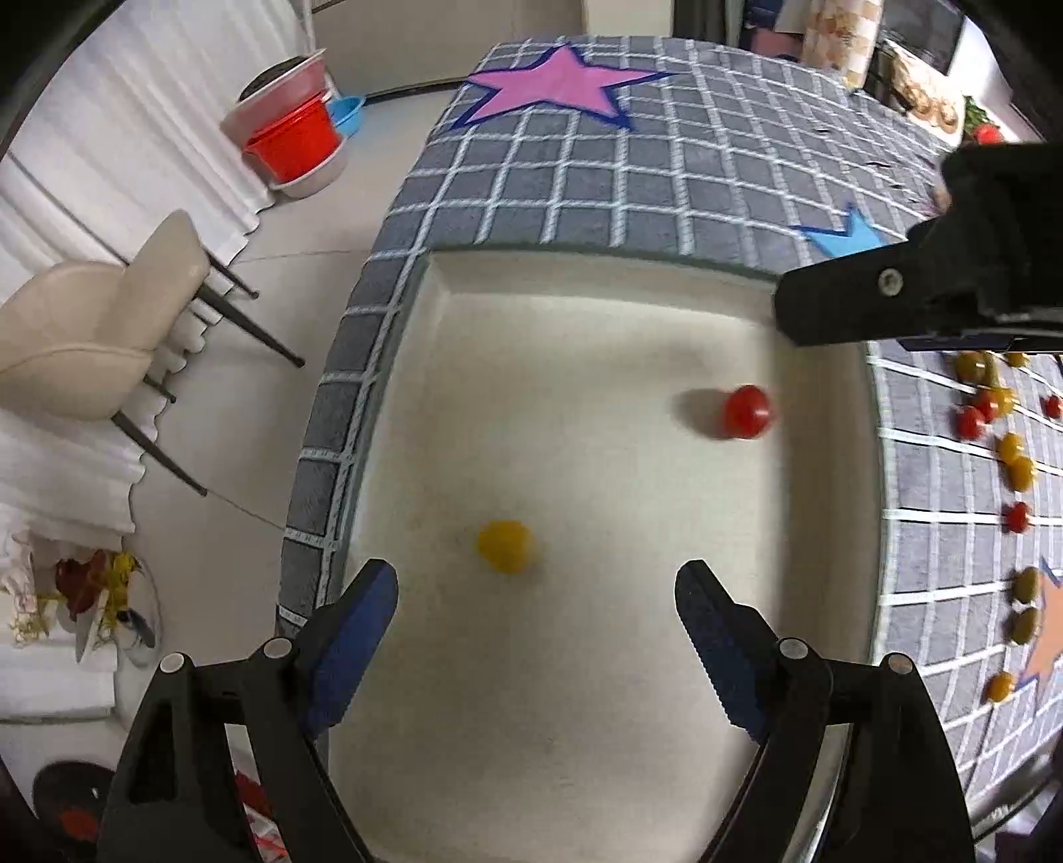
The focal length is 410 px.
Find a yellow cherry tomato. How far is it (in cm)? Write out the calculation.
Location: (505, 545)
Opposite edges: (478, 547), (532, 547)
Span in pixels = 532 - 478 = 54 px
True span: about 2.1 cm
Depth = focal length * true span / span in pixels = 410 * 2.1 / 54 = 15.9 cm
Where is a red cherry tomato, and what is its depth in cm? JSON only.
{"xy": [747, 412], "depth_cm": 14.7}
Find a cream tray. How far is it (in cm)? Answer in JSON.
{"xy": [597, 313], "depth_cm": 18.7}
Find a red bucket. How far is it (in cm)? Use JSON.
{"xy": [292, 143], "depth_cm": 86.0}
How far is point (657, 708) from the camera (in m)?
0.135
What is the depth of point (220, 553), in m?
0.772
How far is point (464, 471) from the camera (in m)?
0.173
